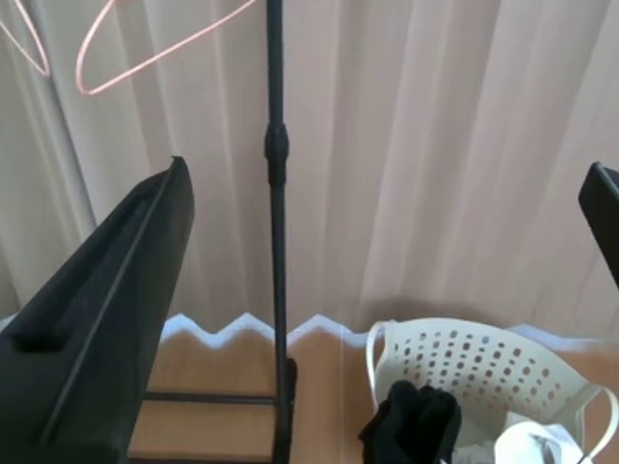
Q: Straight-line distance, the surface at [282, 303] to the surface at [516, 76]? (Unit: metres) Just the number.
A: 0.615
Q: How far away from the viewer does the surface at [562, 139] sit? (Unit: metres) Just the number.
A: 1.083
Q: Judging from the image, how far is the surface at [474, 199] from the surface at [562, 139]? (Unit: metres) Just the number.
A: 0.230
